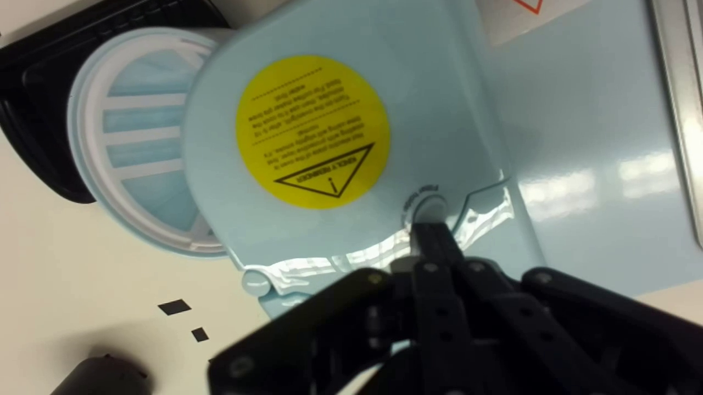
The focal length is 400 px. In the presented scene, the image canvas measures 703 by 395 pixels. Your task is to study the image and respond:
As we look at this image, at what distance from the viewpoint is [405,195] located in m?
0.17

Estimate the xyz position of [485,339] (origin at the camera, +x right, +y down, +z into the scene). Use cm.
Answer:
(3.3, 3.6, 10.2)

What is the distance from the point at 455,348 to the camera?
0.08 m

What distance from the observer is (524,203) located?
0.565 feet

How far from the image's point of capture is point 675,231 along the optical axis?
6.73 inches

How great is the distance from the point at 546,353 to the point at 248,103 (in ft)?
0.45

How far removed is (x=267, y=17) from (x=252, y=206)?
8.1cm

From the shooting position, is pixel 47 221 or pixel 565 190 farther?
pixel 47 221

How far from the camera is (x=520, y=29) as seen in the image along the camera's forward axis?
0.481 feet

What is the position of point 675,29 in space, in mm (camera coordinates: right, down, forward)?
(111, -58, 139)

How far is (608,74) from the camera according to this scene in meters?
0.15

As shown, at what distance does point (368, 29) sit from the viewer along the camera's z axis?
0.485 feet

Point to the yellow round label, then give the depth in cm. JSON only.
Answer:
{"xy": [313, 131], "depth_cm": 16.6}

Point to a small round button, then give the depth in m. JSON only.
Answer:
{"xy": [431, 208], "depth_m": 0.173}

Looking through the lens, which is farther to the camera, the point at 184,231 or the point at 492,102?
the point at 184,231

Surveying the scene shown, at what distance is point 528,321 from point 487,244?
0.09 metres

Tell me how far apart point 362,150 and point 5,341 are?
67.2 centimetres

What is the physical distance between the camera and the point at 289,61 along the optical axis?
156 mm

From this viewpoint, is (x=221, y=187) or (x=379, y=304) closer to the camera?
(x=379, y=304)
